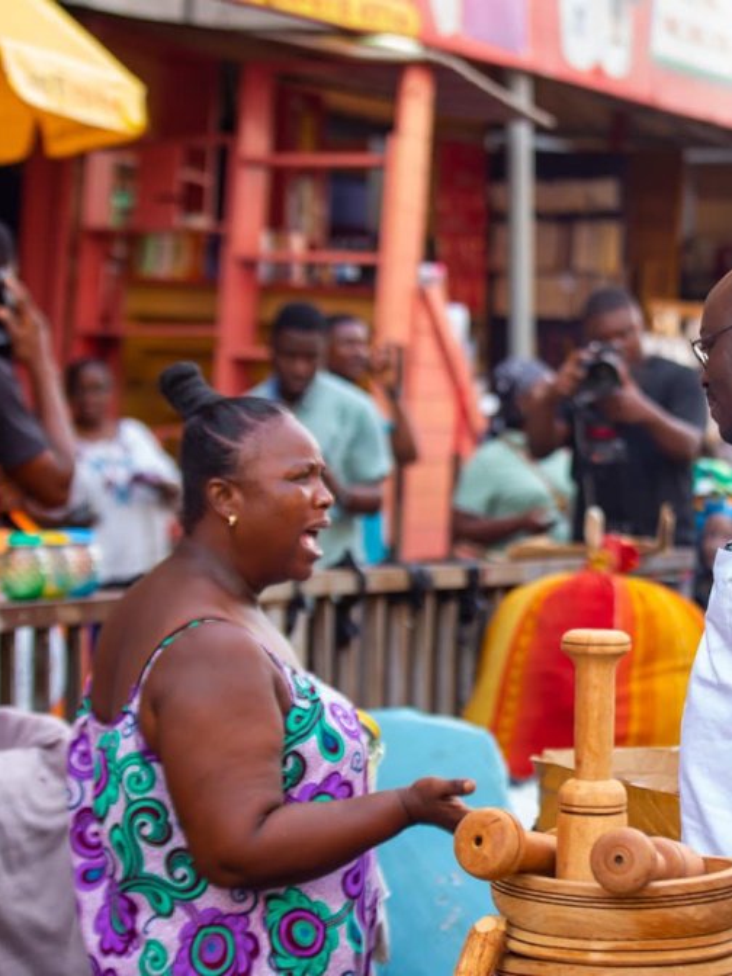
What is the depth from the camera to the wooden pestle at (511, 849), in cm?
217.6
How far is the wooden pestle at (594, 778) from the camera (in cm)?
227.3
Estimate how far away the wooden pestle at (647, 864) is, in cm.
208.6
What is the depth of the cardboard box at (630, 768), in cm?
328.7
